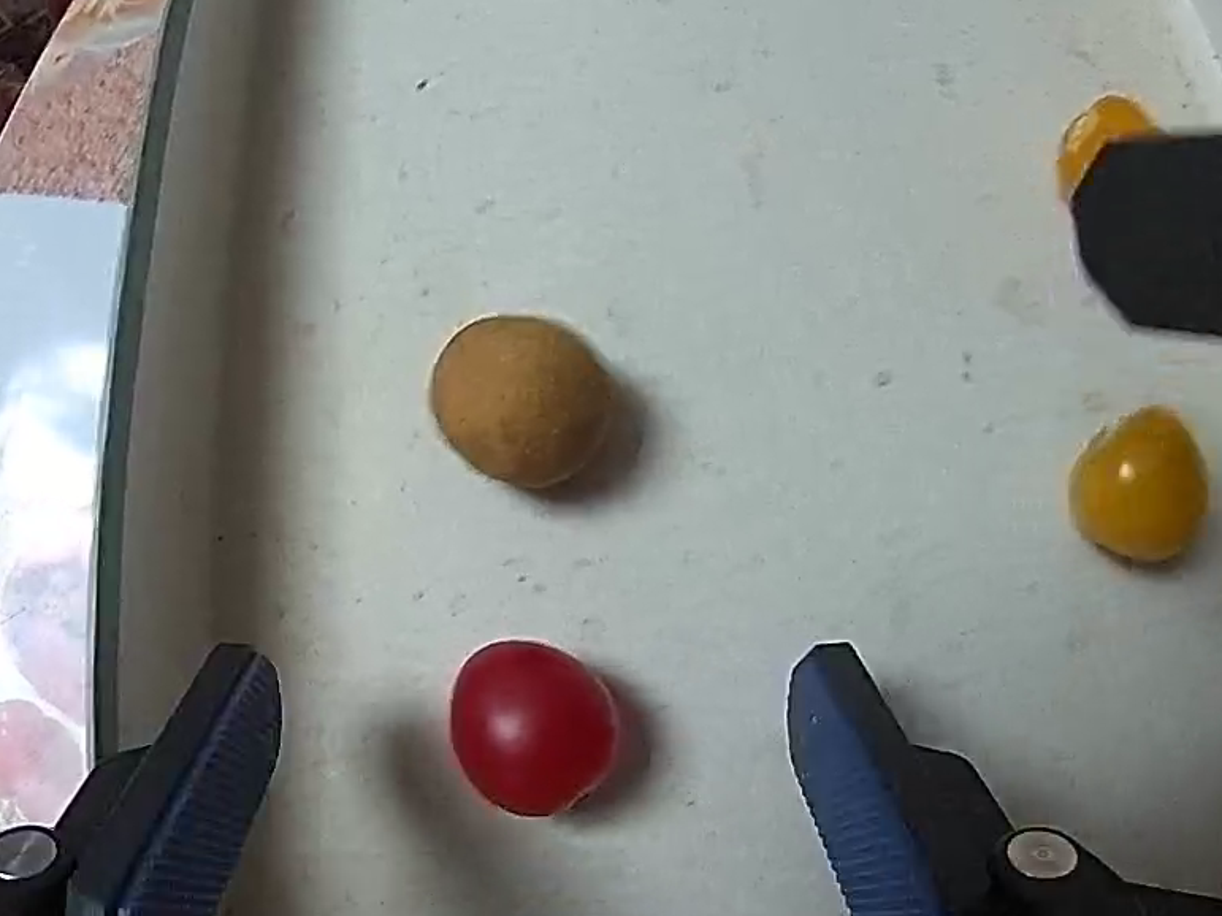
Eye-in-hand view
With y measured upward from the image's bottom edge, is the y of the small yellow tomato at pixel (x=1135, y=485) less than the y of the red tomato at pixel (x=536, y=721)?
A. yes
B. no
B

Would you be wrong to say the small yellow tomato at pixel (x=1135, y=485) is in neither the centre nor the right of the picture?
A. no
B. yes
B

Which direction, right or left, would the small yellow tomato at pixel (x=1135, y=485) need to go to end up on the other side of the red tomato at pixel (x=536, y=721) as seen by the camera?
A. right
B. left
B

